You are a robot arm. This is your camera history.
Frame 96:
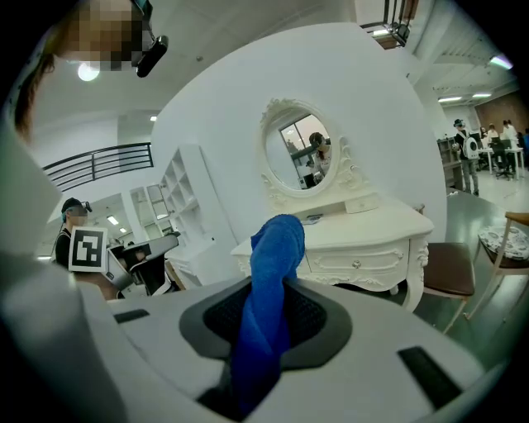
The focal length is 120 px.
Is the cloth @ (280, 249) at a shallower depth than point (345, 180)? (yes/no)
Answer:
Yes
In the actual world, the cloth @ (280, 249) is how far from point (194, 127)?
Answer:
182.9 cm
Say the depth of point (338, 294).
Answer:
6.4 cm
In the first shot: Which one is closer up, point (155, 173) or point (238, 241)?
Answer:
Point (238, 241)
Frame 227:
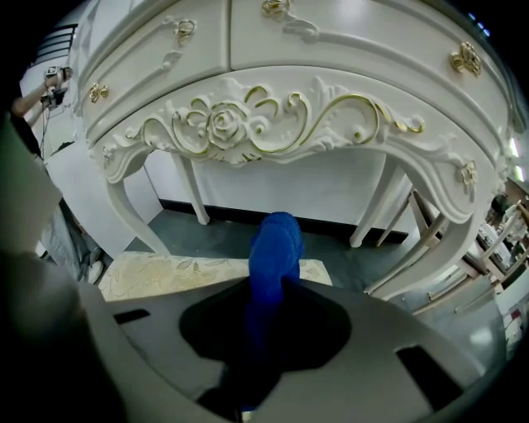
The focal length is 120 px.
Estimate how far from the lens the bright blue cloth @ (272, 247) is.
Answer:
9.6 cm
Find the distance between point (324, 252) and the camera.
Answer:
61.8 cm
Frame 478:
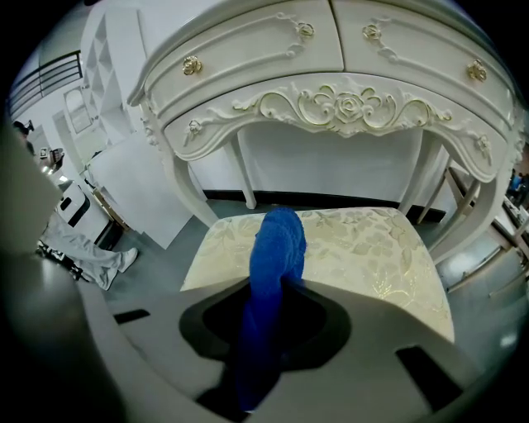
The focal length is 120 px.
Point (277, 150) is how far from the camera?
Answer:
60.4 cm
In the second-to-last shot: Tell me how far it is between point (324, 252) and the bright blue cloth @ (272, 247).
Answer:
63.2 cm
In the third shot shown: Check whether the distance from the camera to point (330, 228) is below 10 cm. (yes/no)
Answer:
No
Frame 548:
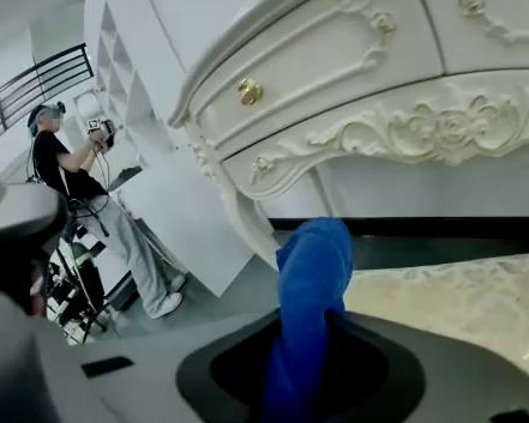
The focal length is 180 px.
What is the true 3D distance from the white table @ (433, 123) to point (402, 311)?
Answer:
18.6 cm
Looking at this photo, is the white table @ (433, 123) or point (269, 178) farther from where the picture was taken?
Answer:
Point (269, 178)
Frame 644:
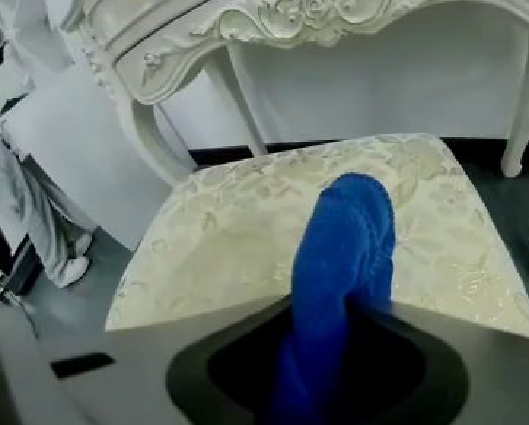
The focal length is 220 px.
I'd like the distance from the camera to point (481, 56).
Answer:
30.4 cm
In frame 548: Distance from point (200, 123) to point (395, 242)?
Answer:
79.9 cm
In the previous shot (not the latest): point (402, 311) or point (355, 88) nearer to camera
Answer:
Point (402, 311)
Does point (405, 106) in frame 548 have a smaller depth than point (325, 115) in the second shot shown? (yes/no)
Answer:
No
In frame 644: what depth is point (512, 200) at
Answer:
40.0 cm
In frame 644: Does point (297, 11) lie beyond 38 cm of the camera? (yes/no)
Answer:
No
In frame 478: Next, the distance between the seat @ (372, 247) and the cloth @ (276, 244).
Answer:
11.4 cm
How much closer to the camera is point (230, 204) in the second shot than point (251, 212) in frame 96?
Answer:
42.3 cm
